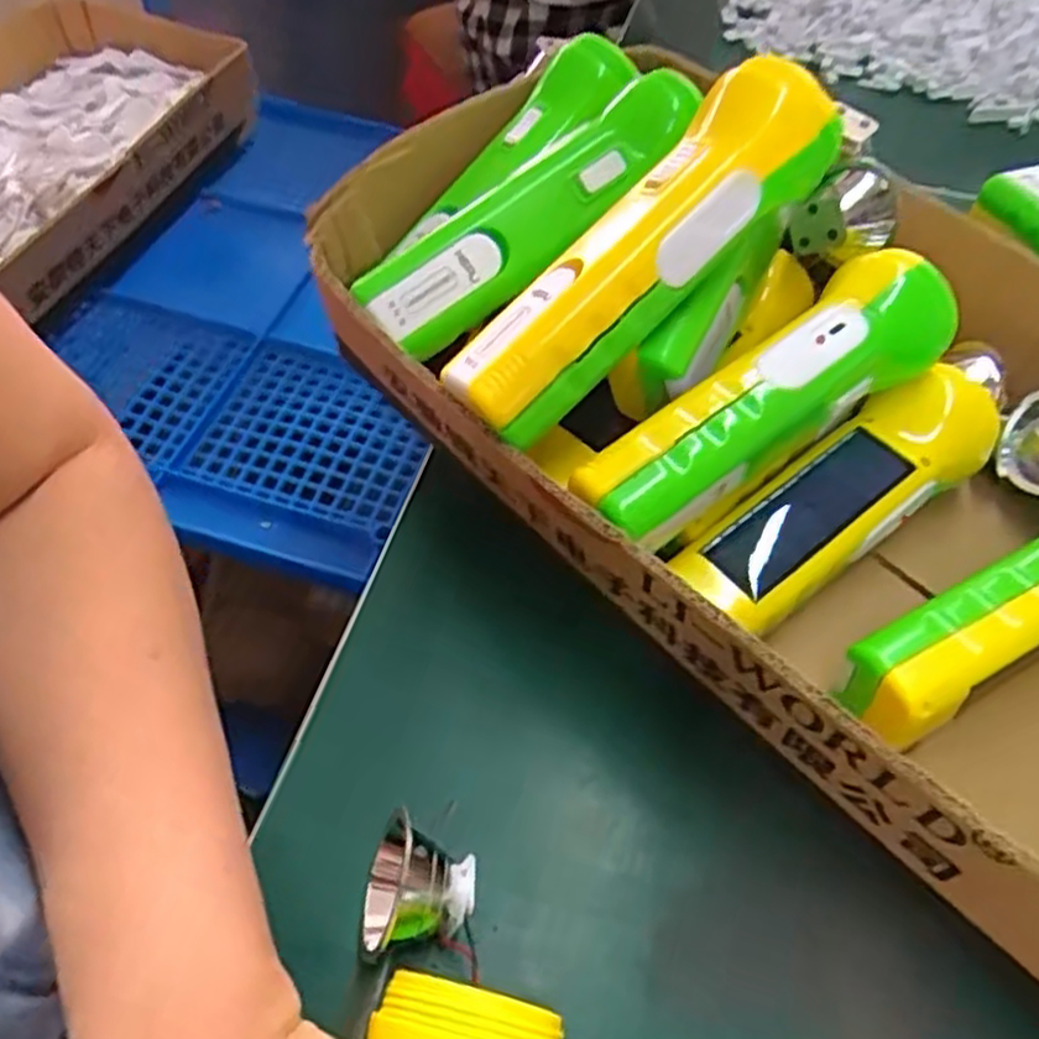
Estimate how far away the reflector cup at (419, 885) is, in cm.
26.8
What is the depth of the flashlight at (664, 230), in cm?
30.8
